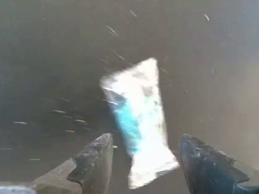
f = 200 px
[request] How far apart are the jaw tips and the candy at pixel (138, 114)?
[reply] About 25 mm.
